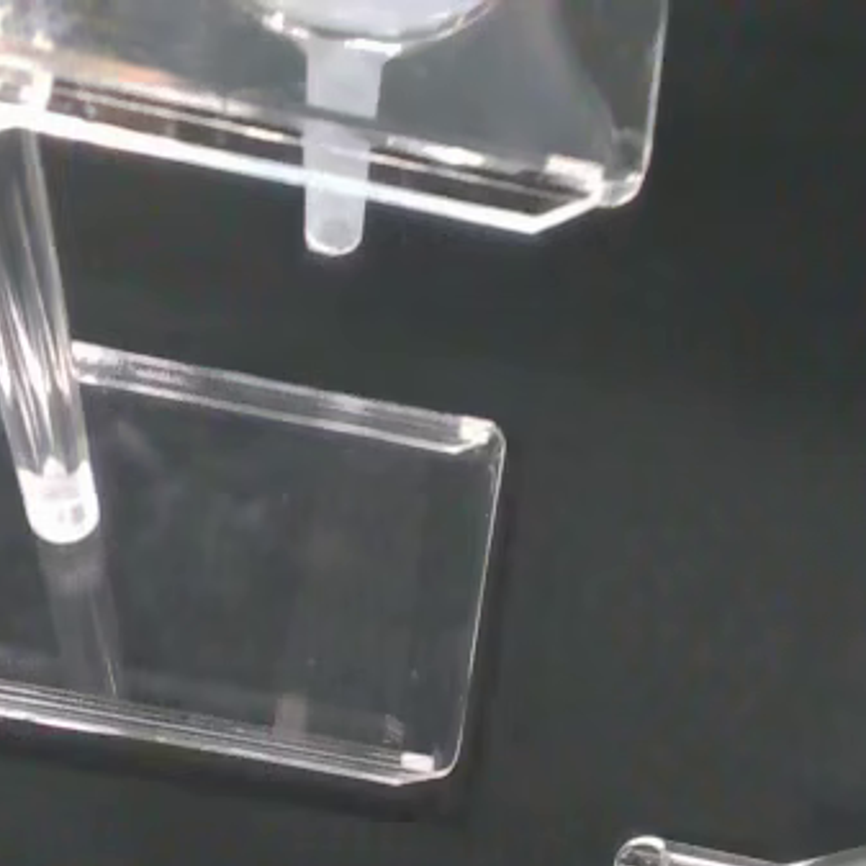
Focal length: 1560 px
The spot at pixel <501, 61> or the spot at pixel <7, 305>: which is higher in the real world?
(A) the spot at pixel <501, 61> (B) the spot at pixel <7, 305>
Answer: A
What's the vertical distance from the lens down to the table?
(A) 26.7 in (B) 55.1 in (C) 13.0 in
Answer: C
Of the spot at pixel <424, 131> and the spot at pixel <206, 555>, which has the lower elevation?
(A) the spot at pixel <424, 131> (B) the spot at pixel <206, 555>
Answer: B
